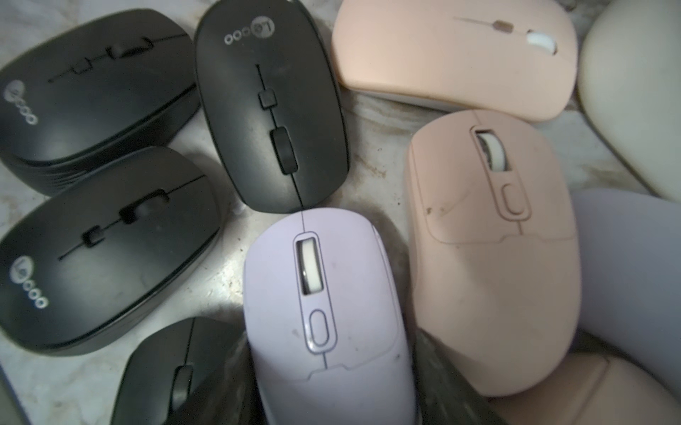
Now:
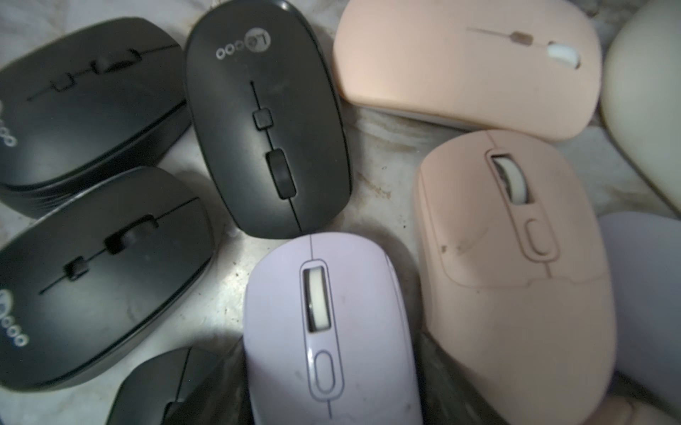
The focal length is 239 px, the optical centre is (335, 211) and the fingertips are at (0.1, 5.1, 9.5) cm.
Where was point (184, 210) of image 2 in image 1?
[193, 186]
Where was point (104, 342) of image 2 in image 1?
[118, 306]
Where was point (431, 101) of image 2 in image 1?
[422, 84]
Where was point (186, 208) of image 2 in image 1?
[195, 184]
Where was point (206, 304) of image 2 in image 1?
[212, 277]
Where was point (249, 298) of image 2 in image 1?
[247, 268]
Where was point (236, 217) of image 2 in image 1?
[241, 192]
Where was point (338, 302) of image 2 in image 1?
[329, 267]
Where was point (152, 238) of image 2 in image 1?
[163, 211]
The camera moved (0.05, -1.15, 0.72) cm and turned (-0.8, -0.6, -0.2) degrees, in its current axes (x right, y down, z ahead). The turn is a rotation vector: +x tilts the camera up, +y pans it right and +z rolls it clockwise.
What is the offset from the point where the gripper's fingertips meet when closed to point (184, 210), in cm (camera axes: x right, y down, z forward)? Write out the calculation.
In image 1: (193, 186)
Lens distortion: small
Without the rotation = (193, 186) rotated by (0.8, 0.6, 0.2) degrees = (196, 182)
Parallax in y = 182 - 210 = -28 px
Pixels from centre = 182 - 211 = -29 px
Depth = (focal length * move down - pixels from centre * move ahead) / parallax = (239 * (-1.15) - (-29) * 0.72) / (-28) = (-274.85 - (-20.88)) / (-28) = -253.97 / (-28) = 9.1 cm
Right of the camera = (x - centre x) * depth / focal length = (184 - 335) * 9.1 / 239 = -5.7 cm
Down from the camera = (y - centre y) * depth / focal length = (210 - 211) * 9.1 / 239 = 0.0 cm
From the fingertips = (right, down, depth) - fingertips = (-5.7, 0.0, 9.1) - (0.1, 5.1, 9.5) = (-5.8, -5.1, -0.4) cm
Is that point where the fingertips would close? no
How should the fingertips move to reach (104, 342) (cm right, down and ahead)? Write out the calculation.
In image 1: (118, 306)
Lens distortion: small
Without the rotation = (118, 306) rotated by (0.8, 0.6, 0.2) degrees = (123, 301)
Parallax in y = 301 - 342 = -41 px
Pixels from centre = 301 - 211 = 90 px
Depth = (focal length * move down - pixels from centre * move ahead) / parallax = (239 * (-1.15) - 90 * 0.72) / (-41) = (-274.85 - 64.8) / (-41) = -339.65 / (-41) = 8.3 cm
Right of the camera ~ -8.1 cm
Down from the camera ~ 4.3 cm
From the fingertips = (right, down, depth) - fingertips = (-8.1, 4.3, 8.3) - (0.1, 5.1, 9.5) = (-8.2, -0.8, -1.2) cm
Is that point where the fingertips would close? no
